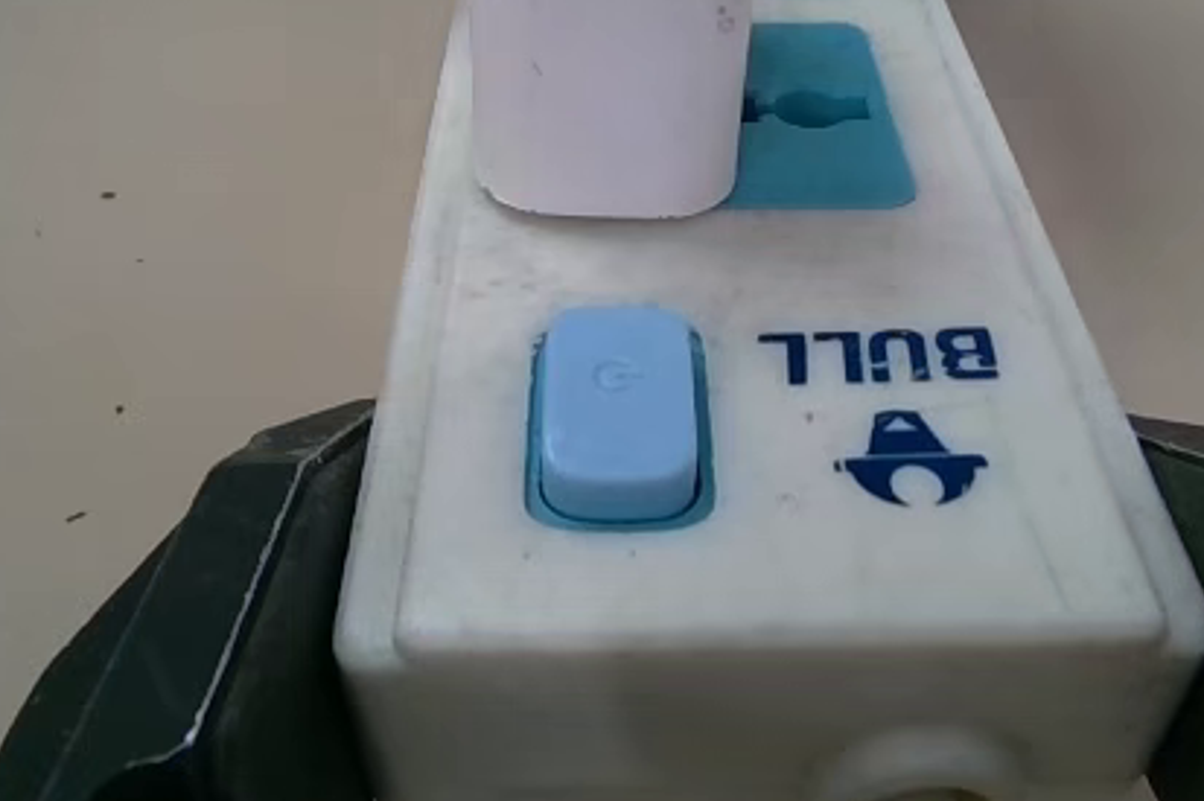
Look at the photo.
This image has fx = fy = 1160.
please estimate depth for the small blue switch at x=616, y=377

Around 7.8 centimetres.

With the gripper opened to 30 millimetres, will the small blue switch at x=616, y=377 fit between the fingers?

Yep.

